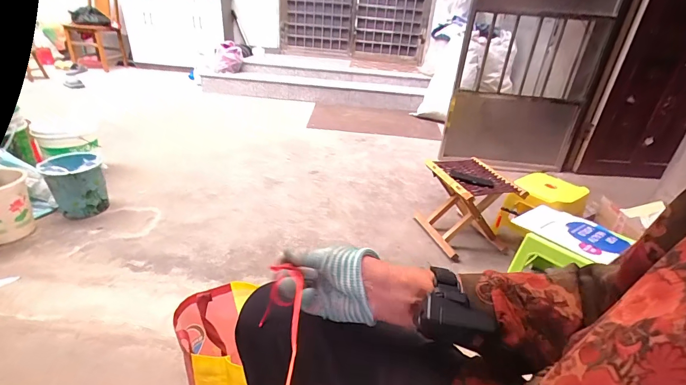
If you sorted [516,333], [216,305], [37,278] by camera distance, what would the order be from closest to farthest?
1. [516,333]
2. [216,305]
3. [37,278]

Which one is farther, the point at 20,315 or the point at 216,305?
the point at 20,315

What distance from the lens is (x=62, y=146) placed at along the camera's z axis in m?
1.704

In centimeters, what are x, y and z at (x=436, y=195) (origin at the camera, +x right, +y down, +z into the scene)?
(50.0, 1.6, 184.0)

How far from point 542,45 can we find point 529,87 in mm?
334

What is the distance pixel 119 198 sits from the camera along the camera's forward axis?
160.6 cm

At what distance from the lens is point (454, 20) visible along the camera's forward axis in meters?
2.310

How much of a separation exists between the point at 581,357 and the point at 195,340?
0.742 m

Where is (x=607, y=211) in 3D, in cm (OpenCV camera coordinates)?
(96.3, 6.8, 125.2)

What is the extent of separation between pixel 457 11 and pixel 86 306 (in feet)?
8.662

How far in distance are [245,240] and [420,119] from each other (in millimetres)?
1690

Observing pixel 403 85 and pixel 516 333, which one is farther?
pixel 403 85

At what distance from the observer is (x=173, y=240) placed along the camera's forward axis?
137.1 centimetres

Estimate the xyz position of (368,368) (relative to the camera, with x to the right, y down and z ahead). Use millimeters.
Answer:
(28, 192, 374)

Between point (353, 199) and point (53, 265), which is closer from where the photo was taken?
point (53, 265)

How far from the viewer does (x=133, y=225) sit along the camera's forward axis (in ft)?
4.776

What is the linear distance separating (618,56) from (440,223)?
50.48 inches

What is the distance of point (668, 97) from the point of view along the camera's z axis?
1856 millimetres

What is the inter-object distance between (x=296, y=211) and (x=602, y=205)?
124.0 centimetres

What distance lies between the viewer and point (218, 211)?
157.6 centimetres

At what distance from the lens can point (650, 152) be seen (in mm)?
1972

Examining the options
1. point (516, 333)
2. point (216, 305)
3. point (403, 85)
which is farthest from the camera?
point (403, 85)

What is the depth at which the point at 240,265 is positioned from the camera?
4.231 ft
